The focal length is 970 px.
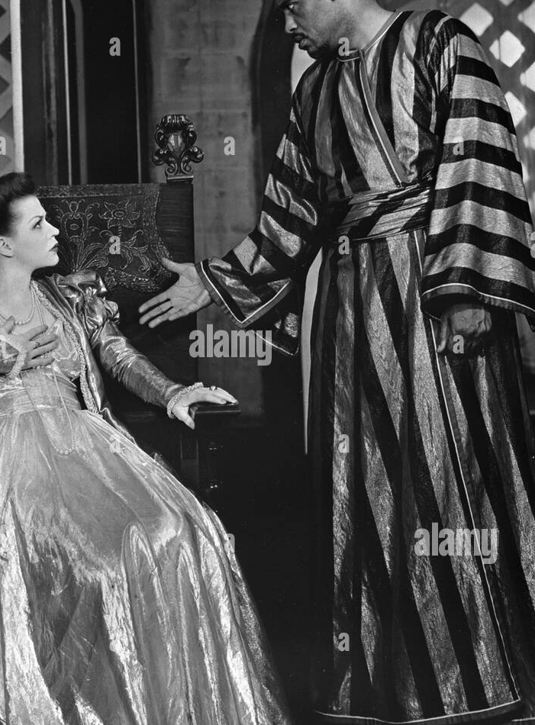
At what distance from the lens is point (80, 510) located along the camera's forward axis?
259 centimetres

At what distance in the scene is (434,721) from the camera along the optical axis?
2.73 metres

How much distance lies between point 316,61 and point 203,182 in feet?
1.57

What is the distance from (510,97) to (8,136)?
1.47 m

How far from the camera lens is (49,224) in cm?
279

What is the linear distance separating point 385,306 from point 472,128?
1.80 feet

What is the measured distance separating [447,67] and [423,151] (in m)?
0.25

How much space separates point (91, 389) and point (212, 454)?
40 centimetres

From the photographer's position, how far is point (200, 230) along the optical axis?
2868mm

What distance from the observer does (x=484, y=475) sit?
2.78m

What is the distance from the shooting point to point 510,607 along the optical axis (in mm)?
2764

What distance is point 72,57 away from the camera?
2.85 metres

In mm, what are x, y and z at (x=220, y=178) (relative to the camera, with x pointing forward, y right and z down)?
(2863, -139, -540)

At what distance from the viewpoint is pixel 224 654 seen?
2626 mm

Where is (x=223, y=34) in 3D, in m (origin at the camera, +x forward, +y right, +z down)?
(2.87, -0.13, -0.96)

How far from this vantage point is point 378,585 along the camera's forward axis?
278cm

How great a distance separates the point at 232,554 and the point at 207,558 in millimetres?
102

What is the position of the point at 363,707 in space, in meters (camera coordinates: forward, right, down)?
(2.77, 0.27, 0.98)
